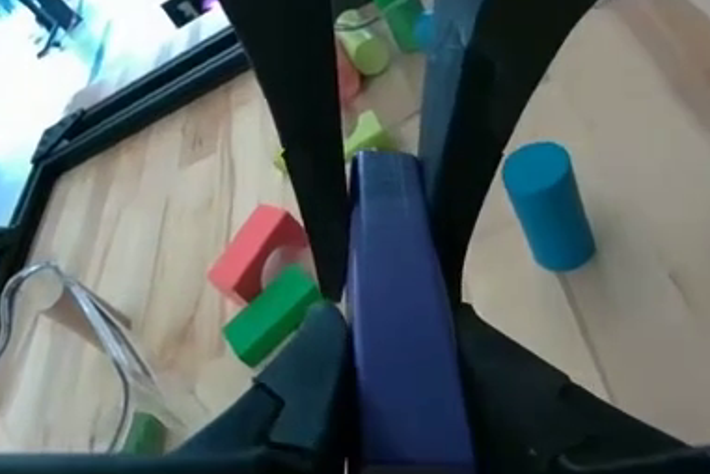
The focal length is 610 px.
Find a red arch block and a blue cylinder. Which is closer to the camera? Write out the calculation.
Red arch block: pixel (271, 232), depth ≈ 37.5 cm
Blue cylinder: pixel (539, 170), depth ≈ 25.7 cm
Comparison: 25.7 < 37.5
Closer to the camera: blue cylinder
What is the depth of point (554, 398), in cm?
6.9
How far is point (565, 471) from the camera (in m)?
0.055
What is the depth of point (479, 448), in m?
0.076
